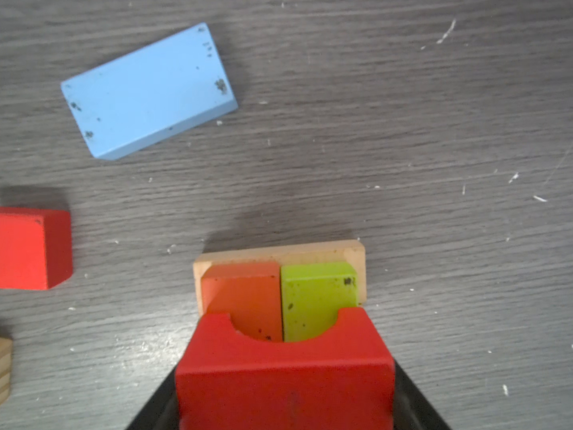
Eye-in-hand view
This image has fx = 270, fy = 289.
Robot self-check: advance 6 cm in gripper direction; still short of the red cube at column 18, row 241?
no
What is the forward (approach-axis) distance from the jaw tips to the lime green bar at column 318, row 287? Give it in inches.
Around 0.5 in forward.
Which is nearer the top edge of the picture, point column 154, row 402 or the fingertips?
The fingertips are nearer the top of the picture than point column 154, row 402.
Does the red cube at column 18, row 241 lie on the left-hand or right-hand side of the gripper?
Left, I think.
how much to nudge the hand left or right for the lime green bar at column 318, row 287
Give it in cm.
Should be 1.0 cm to the right.
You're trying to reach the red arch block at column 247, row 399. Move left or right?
I'm going with left.
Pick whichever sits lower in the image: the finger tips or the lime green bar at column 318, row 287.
The finger tips are lower in the image.
